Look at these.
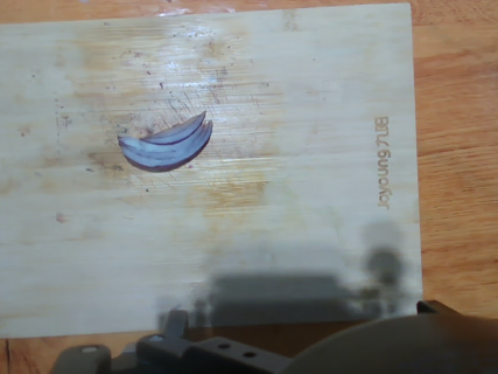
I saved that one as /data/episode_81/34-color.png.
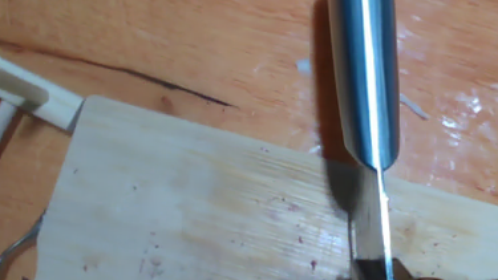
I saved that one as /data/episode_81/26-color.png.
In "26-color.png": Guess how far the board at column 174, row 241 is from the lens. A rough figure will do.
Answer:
The depth is 30 centimeters.
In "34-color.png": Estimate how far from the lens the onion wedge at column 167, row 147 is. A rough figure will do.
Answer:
Its depth is about 40 centimeters.
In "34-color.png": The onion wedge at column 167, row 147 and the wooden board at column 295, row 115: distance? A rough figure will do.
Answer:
About 10 centimeters, straight-line.
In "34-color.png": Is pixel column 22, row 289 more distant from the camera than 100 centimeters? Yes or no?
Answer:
no
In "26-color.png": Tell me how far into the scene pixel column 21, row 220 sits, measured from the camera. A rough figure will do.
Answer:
Around 33 centimeters.
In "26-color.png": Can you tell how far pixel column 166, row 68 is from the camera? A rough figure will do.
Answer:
Looks like 34 centimeters.
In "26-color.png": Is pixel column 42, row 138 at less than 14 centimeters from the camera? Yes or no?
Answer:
no
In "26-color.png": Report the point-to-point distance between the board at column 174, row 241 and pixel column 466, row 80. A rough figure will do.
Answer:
Roughly 17 centimeters in a straight line.
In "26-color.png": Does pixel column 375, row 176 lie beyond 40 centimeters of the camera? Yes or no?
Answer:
no
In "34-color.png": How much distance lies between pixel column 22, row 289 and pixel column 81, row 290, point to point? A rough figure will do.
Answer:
~5 centimeters
